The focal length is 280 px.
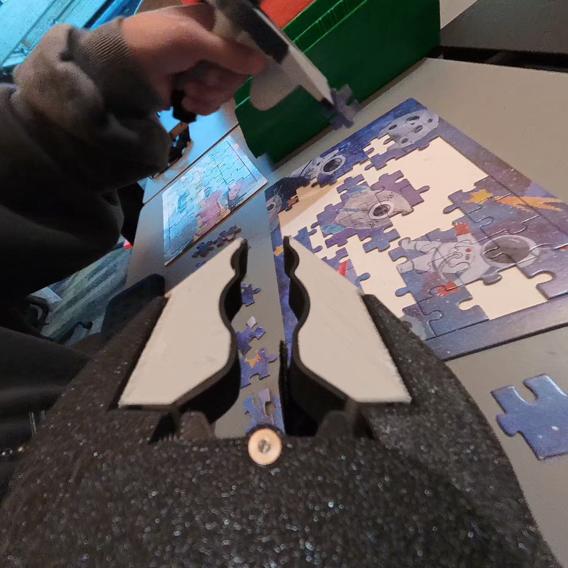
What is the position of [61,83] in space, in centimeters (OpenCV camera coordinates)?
(-18.7, -17.0, 21.4)

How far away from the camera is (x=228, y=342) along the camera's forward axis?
0.254 feet

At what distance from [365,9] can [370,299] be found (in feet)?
1.28

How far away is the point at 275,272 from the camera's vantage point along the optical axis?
30.0cm

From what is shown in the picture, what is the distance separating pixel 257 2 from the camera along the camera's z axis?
228mm

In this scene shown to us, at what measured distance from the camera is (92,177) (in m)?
0.28

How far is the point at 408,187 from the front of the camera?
0.27 m

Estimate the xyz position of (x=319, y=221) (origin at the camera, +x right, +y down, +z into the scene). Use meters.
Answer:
(0.039, -0.071, 0.305)

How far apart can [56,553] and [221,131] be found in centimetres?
76.4

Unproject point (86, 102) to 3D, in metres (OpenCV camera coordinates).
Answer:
(-0.172, -0.158, 0.223)

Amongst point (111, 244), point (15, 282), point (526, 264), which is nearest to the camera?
point (526, 264)

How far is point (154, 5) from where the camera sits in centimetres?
78.0

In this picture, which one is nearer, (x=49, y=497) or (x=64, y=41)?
(x=49, y=497)

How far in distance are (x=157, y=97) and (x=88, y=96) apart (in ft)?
0.19

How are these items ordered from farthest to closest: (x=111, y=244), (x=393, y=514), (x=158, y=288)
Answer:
(x=158, y=288)
(x=111, y=244)
(x=393, y=514)

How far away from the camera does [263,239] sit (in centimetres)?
34.3

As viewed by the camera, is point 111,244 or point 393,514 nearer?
point 393,514

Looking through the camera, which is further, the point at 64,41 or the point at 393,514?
the point at 64,41

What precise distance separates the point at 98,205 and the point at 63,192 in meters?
0.04

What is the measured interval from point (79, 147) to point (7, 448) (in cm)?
26.9

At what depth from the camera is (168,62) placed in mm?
230

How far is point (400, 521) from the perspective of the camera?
4.6cm

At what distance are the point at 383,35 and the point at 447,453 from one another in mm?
446
